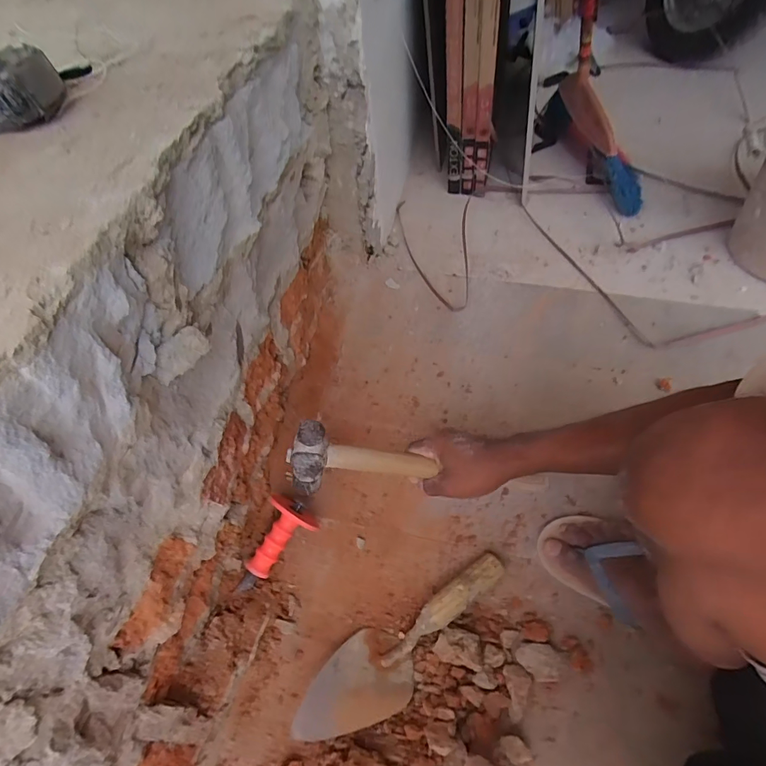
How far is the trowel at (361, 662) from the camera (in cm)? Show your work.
Edges: (306, 742), (495, 554)
Physical size ≈ 31.5 cm
Size in pixels = √((495 - 306)² + (742 - 554)²) = 267 px
Focal length ≈ 440 px
Depth = focal length · physical size / size in pixels = 440 · 31.5 / 267 = 51.9 cm
